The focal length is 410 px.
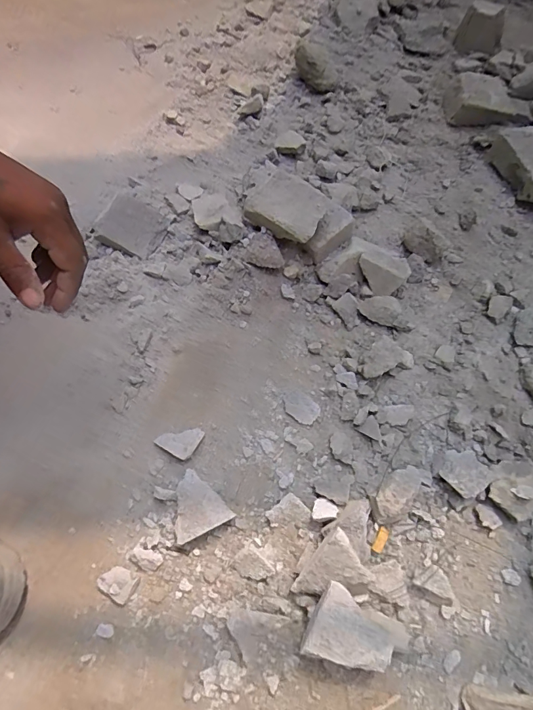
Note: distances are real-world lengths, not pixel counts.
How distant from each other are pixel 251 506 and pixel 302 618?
118mm

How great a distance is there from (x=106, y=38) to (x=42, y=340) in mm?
677

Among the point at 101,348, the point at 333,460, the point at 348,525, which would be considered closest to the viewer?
the point at 348,525

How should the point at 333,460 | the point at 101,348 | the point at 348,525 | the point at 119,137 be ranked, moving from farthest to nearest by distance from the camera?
the point at 119,137
the point at 101,348
the point at 333,460
the point at 348,525

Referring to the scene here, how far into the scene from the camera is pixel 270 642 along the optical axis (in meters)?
0.40

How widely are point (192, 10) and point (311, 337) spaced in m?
0.85

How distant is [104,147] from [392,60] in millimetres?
577

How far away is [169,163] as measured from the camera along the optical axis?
0.67 metres

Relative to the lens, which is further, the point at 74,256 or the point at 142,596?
the point at 142,596

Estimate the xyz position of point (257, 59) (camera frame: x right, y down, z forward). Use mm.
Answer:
(-17, -565, 788)

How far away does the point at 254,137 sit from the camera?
0.70 metres

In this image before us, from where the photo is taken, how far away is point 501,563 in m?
0.45

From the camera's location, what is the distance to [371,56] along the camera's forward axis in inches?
31.79

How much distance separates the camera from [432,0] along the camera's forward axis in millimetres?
915

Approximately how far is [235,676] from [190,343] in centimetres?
36.0

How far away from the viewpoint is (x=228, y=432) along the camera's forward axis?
49.4 centimetres

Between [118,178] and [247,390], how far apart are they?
41.4 cm

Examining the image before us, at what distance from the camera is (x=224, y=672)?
1.291 ft

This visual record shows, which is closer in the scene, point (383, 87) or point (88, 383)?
point (88, 383)

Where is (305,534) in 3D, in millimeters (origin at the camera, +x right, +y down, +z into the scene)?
(42, 191, 439)

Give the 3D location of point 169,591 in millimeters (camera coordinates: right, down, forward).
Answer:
(-100, 245, 427)

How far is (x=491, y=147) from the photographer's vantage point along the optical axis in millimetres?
692

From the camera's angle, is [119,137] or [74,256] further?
[119,137]
